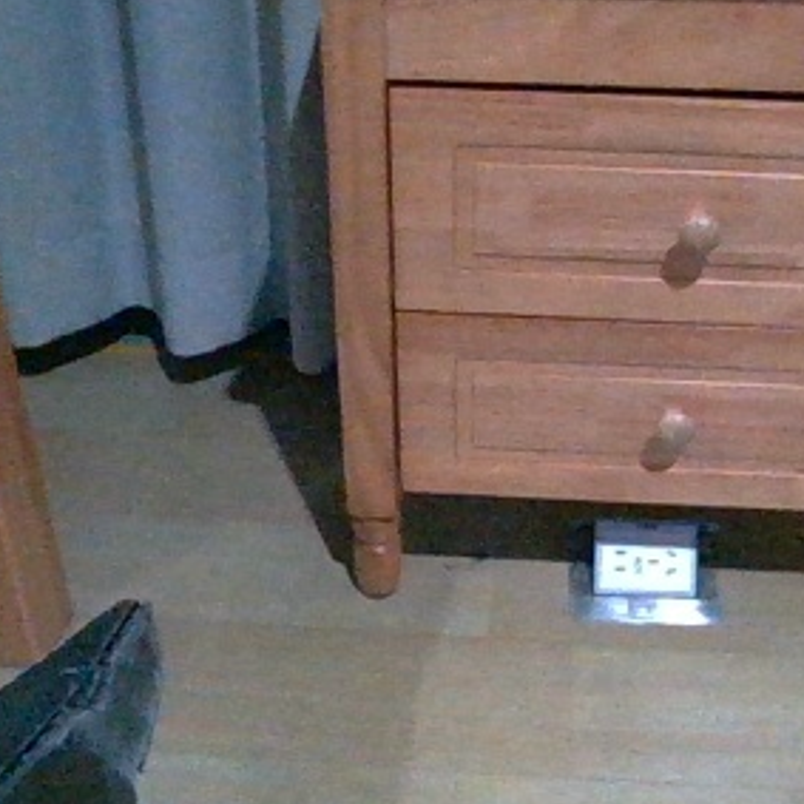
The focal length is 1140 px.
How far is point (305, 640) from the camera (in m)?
0.835
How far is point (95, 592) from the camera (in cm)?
88.1
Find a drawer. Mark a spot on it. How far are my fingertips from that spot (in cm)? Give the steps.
Where the fingertips would meet: at (601, 653), depth ≈ 10.2 cm
Drawer: at (544, 200), depth ≈ 66.2 cm
Ahead = object depth - fingertip depth = 66.2 - 10.2 = 56.0 cm
Right of the fingertips ≈ 1.6 cm
Down from the fingertips ≈ -14.6 cm
Total distance = sqrt(ahead^2 + right^2 + down^2) = sqrt(56.0^2 + 1.6^2 + (-14.6)^2) = 57.9 cm
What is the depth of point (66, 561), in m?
0.915
